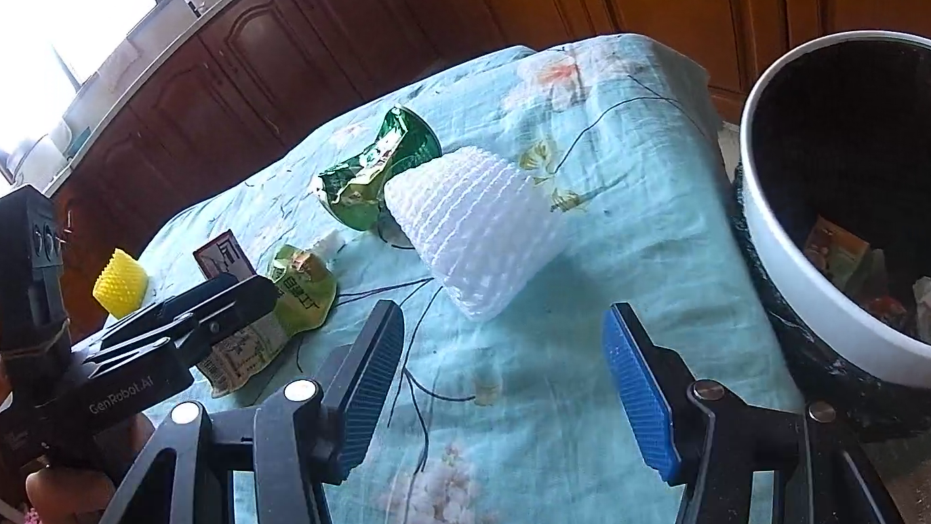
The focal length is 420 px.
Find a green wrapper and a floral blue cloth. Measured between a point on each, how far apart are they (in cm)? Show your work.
Green wrapper: at (348, 189), depth ≈ 26.2 cm
Floral blue cloth: at (525, 501), depth ≈ 12.3 cm
Gap across the image ≈ 15.8 cm
Depth gap = 26.2 - 12.3 = 13.9 cm
Straight-line distance = sqrt(gap across the image^2 + depth gap^2) = sqrt(15.8^2 + 13.9^2) = 21.0 cm
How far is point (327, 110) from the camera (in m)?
1.431
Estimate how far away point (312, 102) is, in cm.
138.9
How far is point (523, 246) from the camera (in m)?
0.163
